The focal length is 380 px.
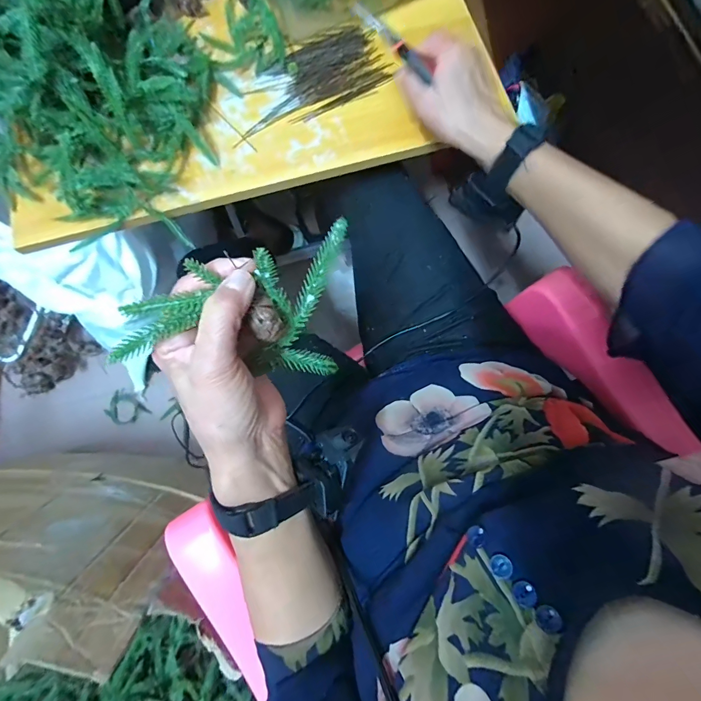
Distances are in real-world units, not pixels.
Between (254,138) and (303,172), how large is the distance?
0.247 feet

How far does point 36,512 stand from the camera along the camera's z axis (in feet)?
1.65

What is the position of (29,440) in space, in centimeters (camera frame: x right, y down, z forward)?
(-69.0, 19.3, 81.5)

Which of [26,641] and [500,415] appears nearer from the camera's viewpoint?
[500,415]

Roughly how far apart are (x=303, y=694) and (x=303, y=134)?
525mm

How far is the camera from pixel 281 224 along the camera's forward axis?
0.92 m

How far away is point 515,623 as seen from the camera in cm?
19.9

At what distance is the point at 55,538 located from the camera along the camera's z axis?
1.480ft

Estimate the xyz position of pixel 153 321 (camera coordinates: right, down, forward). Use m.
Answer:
(-0.110, -0.016, 0.211)

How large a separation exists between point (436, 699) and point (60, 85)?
0.60m

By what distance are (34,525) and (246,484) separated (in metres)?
0.43

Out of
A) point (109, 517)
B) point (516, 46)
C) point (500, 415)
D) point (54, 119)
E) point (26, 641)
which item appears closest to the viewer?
point (500, 415)

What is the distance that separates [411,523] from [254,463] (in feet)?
0.41

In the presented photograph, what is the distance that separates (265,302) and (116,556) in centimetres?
41.8

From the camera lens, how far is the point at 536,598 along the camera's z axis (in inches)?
8.04

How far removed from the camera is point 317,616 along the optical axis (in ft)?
0.92

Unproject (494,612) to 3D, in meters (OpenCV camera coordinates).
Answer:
(0.077, 0.140, 0.202)

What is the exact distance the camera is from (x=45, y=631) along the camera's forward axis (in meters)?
0.35

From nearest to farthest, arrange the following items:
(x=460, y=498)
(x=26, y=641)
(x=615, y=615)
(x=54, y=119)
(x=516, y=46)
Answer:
(x=615, y=615) < (x=460, y=498) < (x=26, y=641) < (x=54, y=119) < (x=516, y=46)

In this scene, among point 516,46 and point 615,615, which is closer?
point 615,615

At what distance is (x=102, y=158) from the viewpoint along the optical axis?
1.427ft

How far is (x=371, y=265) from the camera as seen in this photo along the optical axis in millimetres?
529

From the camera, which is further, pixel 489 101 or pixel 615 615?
pixel 489 101
